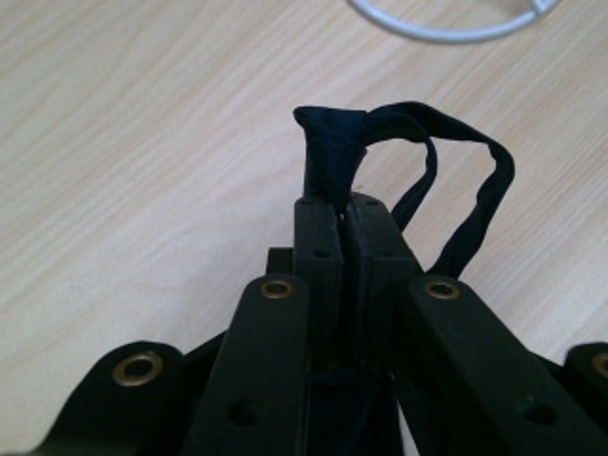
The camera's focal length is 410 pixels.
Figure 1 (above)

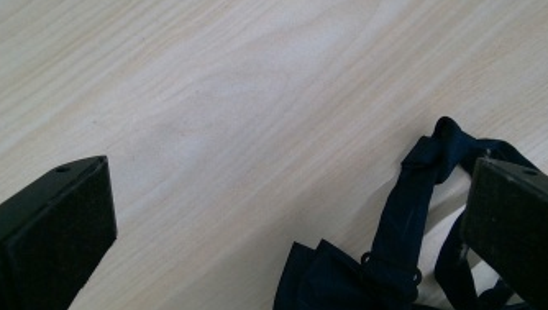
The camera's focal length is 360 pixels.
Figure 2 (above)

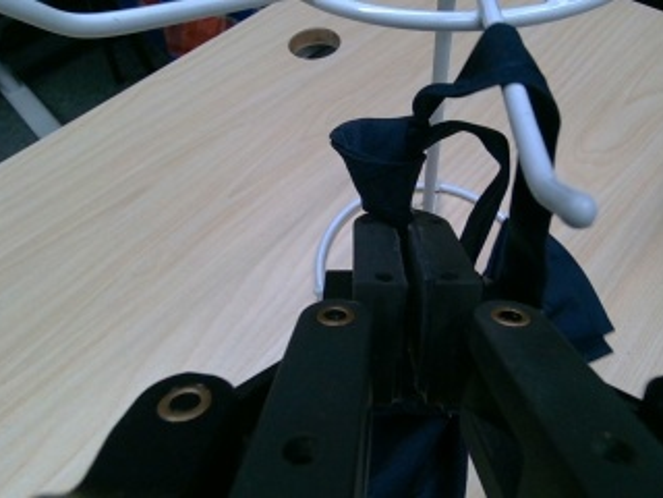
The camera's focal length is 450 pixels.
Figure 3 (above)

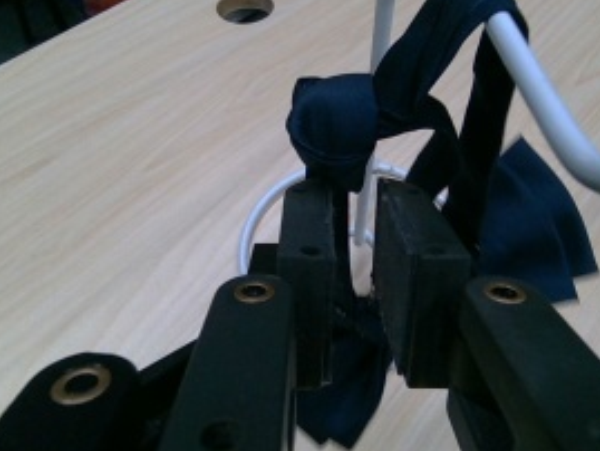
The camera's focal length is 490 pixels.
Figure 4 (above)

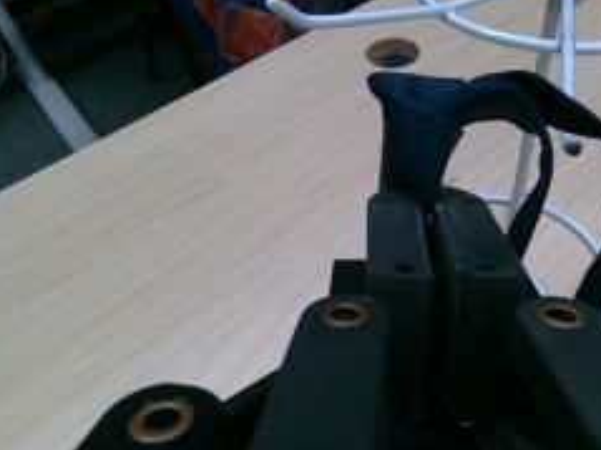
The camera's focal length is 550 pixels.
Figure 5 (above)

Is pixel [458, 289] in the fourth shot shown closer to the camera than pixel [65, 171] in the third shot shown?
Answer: Yep.
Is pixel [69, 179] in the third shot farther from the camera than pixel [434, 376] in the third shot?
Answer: Yep.
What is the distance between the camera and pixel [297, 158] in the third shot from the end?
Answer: 34.7cm.
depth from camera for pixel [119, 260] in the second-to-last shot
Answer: 28.4cm.
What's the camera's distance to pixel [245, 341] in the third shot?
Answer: 27.2cm.
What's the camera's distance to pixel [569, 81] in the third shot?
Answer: 36.4cm.
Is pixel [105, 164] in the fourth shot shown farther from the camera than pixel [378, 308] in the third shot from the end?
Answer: Yep.
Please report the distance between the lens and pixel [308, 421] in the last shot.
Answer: 5.7cm.
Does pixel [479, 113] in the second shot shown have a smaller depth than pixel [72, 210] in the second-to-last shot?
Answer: Yep.
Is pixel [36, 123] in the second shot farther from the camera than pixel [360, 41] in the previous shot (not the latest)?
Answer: Nope.
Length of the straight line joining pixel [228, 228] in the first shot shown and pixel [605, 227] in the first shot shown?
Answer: 17.1cm.
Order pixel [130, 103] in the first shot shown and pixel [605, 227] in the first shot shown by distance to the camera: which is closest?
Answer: Pixel [605, 227] in the first shot shown.
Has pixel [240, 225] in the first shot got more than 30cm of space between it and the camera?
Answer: Nope.
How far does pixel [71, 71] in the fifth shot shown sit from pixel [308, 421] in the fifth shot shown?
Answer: 176.2cm.
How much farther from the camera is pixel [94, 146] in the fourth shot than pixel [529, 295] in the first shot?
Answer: 15.4cm.
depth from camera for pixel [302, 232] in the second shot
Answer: 15.5cm.
